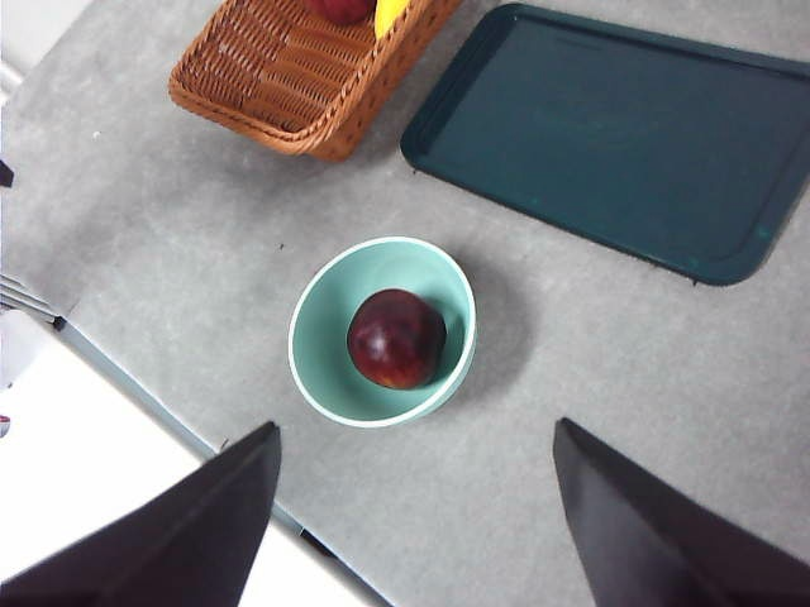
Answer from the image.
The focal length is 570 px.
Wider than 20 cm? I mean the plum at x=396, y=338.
Nope.
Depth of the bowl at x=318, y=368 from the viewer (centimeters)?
Looks like 37 cm.
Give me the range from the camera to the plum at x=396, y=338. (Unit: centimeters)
Maybe 33 cm.
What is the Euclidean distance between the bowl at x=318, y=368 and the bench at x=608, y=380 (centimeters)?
approx 18 cm
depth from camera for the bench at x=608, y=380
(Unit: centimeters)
I'd say 34 cm.
